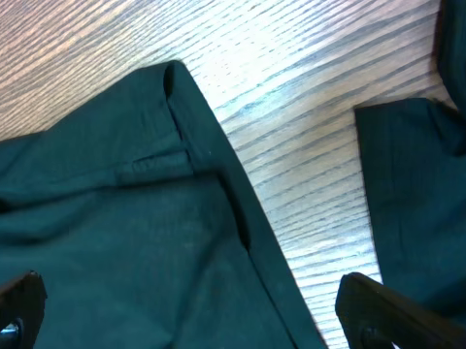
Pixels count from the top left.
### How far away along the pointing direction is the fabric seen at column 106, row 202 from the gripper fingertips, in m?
Approximately 0.156 m.

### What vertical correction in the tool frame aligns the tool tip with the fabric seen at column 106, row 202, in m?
Move 0.059 m down.

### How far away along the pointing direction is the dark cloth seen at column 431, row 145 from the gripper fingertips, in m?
Approximately 0.106 m.

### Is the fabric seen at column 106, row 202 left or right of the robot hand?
Left, judging by the image.

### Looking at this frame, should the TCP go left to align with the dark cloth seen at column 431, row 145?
No

